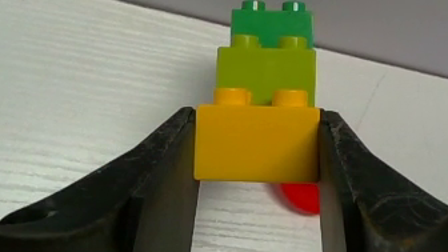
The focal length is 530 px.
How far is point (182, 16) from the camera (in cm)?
28.3
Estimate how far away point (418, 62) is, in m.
0.309
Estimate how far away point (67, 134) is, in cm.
24.4
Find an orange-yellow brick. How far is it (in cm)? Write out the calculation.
Location: (266, 144)
Opposite edges: (256, 180), (257, 105)
Apparent size = √((257 − 256)² + (180 − 105)²) = 75 px
True size ≈ 1.9 cm
Distance from the camera = focal length × true size ÷ apparent size = 530 × 1.9 ÷ 75 = 13.4 cm
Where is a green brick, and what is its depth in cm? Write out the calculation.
Location: (251, 66)
Opposite edges: (218, 69), (315, 71)
Apparent size = √((315 − 218)² + (71 − 69)²) = 97 px
True size ≈ 2.8 cm
Distance from the camera = focal length × true size ÷ apparent size = 530 × 2.8 ÷ 97 = 15.3 cm
